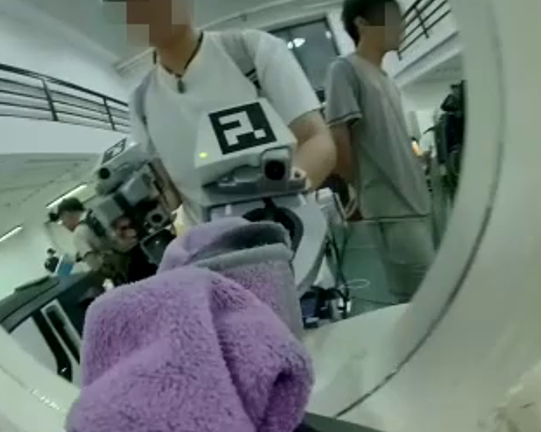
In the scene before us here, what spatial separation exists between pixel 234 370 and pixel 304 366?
2.1 cm

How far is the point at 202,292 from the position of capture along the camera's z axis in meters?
0.078

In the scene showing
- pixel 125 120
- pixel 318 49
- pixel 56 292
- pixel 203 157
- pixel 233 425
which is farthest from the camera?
pixel 318 49

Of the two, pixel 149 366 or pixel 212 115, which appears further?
pixel 212 115

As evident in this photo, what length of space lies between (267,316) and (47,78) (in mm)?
4782

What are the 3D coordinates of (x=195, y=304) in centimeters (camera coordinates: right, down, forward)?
(-2.3, 2.6, 7.4)

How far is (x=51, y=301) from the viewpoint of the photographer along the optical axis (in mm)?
634

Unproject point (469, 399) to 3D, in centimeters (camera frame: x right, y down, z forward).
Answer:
(12.1, 9.8, 11.0)

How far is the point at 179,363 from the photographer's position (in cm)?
5.9

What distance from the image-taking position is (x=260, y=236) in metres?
0.139

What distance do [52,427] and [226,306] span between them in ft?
0.809

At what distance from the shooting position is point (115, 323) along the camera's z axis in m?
0.068

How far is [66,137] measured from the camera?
9.931 ft

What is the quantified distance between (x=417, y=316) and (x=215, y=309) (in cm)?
13.0

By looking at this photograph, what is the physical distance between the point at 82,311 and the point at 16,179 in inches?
141.44

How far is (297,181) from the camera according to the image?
9.33 inches

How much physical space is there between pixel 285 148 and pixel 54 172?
4597 millimetres

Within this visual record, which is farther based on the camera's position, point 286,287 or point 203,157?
point 203,157

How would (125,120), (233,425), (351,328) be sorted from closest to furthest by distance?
(233,425)
(351,328)
(125,120)

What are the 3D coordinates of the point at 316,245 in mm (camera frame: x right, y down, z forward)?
(36, 22, 204)

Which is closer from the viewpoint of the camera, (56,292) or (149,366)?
(149,366)

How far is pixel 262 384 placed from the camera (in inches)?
2.46

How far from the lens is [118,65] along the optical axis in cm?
494.9
